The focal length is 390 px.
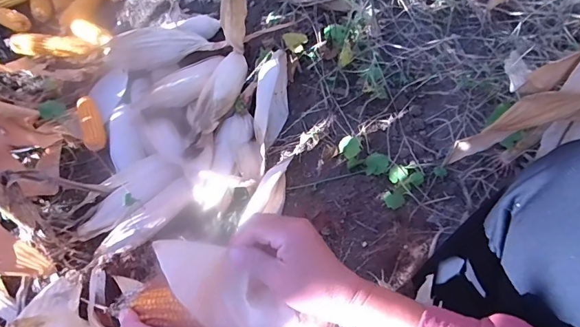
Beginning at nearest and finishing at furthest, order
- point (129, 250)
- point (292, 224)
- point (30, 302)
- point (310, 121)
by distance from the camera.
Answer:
point (292, 224), point (30, 302), point (129, 250), point (310, 121)

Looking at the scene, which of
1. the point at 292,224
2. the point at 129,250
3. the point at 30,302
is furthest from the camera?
the point at 129,250

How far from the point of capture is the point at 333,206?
2.453ft

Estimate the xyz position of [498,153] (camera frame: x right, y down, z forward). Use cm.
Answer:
(38.3, -1.9, 72.2)

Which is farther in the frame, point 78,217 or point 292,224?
point 78,217

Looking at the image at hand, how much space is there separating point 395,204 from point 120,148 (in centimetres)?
57.7

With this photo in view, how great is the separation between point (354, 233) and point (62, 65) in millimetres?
852

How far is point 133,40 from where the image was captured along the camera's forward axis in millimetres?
868

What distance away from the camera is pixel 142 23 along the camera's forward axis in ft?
3.338

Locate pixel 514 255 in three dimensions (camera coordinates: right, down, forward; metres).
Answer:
(0.212, 0.086, 0.371)

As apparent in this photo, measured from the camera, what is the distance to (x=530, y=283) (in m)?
0.356

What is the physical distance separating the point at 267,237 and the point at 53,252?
518mm

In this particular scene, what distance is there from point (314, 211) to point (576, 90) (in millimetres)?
454

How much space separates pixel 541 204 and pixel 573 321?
0.330 ft

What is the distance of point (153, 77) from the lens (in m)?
0.915

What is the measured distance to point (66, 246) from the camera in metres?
0.692

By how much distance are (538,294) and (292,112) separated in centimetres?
57.0

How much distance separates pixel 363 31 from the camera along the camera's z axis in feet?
2.749

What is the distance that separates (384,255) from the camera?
2.367ft

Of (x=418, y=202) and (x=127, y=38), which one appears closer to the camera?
(x=418, y=202)

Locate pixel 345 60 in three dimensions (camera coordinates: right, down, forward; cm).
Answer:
(10.9, -20.4, 77.1)

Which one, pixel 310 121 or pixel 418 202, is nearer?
pixel 418 202

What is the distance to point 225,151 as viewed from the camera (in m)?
0.785
